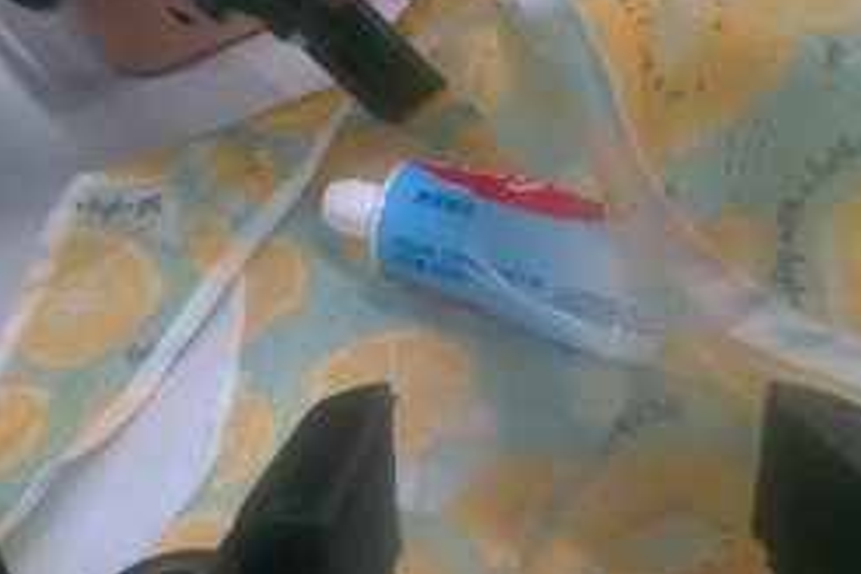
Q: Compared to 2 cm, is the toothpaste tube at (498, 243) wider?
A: Yes.
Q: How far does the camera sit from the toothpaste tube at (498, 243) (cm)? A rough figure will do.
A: 20 cm.
